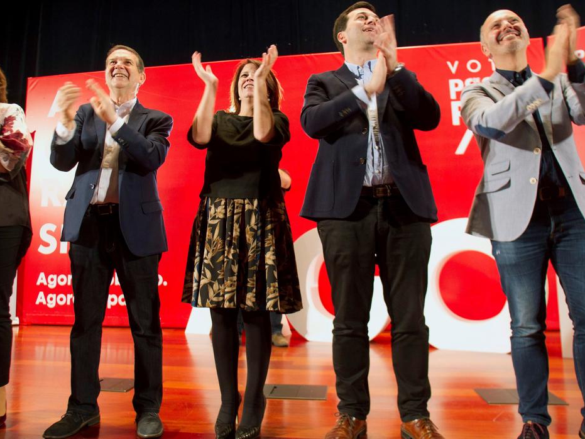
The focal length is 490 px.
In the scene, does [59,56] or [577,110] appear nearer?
[577,110]

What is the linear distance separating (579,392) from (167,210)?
11.3 ft

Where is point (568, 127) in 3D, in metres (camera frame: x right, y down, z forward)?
(0.99, -0.33, 1.84)

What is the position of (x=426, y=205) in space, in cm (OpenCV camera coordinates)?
(49, -5, 182)

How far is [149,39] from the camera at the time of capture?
540 centimetres

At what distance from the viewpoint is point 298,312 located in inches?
162

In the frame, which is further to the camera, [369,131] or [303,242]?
[303,242]

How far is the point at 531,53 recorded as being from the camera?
430cm

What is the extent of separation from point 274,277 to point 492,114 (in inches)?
37.7

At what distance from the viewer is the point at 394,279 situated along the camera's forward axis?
5.92 feet

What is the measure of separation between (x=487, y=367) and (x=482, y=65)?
2.53m

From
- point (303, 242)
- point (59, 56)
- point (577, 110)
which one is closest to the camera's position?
point (577, 110)

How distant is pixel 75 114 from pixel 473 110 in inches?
62.7

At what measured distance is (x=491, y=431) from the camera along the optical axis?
2.00 m

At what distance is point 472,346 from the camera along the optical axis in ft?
12.5

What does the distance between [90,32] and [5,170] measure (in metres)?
4.17

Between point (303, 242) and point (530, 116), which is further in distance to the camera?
point (303, 242)

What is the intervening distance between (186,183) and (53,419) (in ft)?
9.15

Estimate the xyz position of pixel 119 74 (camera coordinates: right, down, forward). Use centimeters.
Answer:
(-74, -62, 206)

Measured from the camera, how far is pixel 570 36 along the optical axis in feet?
5.55

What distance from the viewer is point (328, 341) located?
13.3 feet

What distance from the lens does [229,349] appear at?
6.17 ft

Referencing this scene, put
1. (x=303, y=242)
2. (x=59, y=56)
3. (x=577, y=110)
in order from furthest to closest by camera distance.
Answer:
(x=59, y=56) > (x=303, y=242) > (x=577, y=110)
